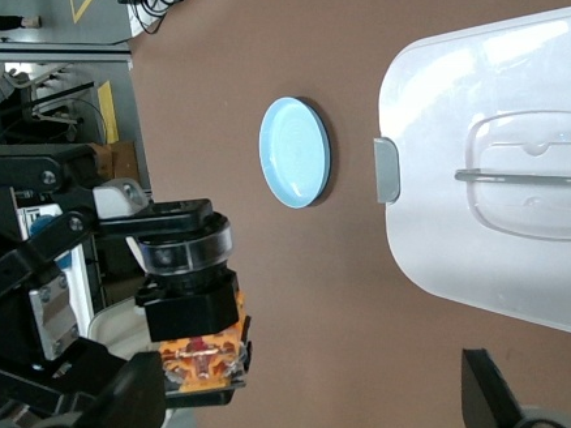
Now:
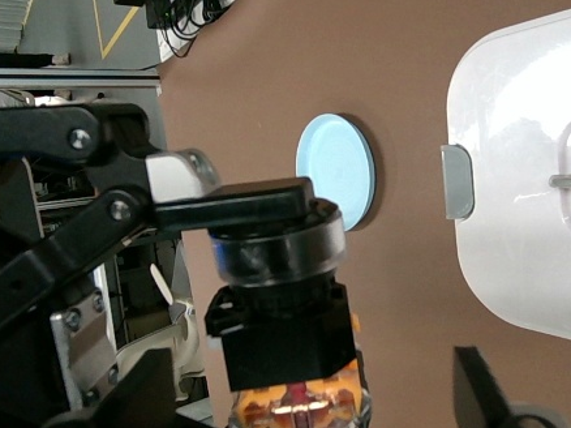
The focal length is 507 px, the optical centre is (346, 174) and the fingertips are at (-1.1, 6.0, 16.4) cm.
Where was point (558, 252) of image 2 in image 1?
[464, 233]
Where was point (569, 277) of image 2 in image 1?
[471, 254]
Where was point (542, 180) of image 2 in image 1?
[452, 173]
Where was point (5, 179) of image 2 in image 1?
out of view
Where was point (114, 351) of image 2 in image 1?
[75, 315]
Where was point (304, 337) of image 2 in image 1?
[200, 307]
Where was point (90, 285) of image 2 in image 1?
[57, 270]
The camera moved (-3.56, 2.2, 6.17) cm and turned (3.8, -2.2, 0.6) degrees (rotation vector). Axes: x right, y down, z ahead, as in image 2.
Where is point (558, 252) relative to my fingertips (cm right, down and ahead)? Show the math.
Match in image 1: (464, 233)
Lens distortion: small
Without the rotation = (464, 233) rotated by (-3.8, 2.2, -0.6) degrees = (487, 267)
Disparity in x = 487 - 558 = -71 px
Pixels from centre = 487 - 346 = 141 px
Depth = (focal length * move right - pixels from centre * move ahead) / disparity = (507 * (-3.56) - 141 * 6.17) / (-71) = (-1804.92 - 869.97) / (-71) = -2674.89 / (-71) = 37.7 cm
Right of the camera: about 15.9 cm
Down from the camera: about 5.8 cm
Offset = (right, down, depth) - fingertips = (15.9, 5.8, 37.7) - (-1.1, 6.0, 16.4) = (17.0, -0.2, 21.3) cm
Would the fingertips close on that exact spot? no
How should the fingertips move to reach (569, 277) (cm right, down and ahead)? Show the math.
Match in image 1: (471, 254)
Lens distortion: small
Without the rotation = (471, 254) rotated by (-3.8, 2.2, -0.6) degrees = (495, 288)
Disparity in x = 495 - 569 = -74 px
Pixels from centre = 495 - 346 = 149 px
Depth = (focal length * move right - pixels from centre * move ahead) / disparity = (507 * (-3.56) - 149 * 6.17) / (-74) = (-1804.92 - 919.33) / (-74) = -2724.25 / (-74) = 36.8 cm
Right of the camera = (x - centre x) * depth / focal length = (569 - 346) * 36.8 / 507 = 16.2 cm
Down from the camera = (y - centre y) * depth / focal length = (277 - 174) * 36.8 / 507 = 7.5 cm
Offset = (right, down, depth) - fingertips = (16.2, 7.5, 36.8) - (-1.1, 6.0, 16.4) = (17.3, 1.5, 20.4) cm
Would the fingertips close on that exact spot? no
